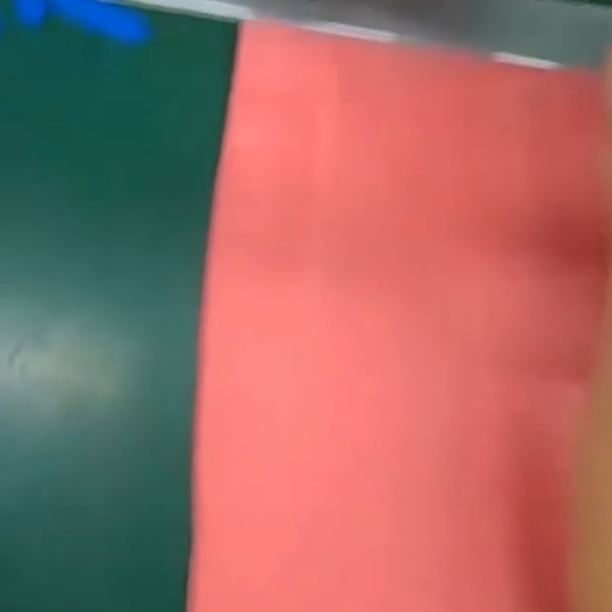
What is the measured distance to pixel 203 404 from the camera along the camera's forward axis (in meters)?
0.38

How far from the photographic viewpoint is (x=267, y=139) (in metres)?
0.39

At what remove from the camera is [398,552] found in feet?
1.27

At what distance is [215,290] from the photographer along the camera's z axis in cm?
38.1

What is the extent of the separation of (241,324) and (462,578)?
16.1cm

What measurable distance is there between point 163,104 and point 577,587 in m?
0.30

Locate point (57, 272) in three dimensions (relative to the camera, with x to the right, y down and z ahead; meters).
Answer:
(-0.130, -0.017, 0.367)

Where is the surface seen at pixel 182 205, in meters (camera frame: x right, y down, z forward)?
(-0.066, -0.053, 0.380)

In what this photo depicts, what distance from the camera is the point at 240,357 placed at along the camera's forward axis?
382 mm

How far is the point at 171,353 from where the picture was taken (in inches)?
14.85

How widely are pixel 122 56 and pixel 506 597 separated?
0.33 metres

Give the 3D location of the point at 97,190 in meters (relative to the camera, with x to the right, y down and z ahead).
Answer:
(-0.110, -0.061, 0.370)

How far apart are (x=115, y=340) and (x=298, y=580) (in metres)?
0.15

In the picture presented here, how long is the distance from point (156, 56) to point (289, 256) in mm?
127

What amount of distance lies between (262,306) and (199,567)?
13.2cm

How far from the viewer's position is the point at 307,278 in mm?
391

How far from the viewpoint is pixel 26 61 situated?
356 millimetres

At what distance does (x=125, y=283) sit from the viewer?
37.5cm
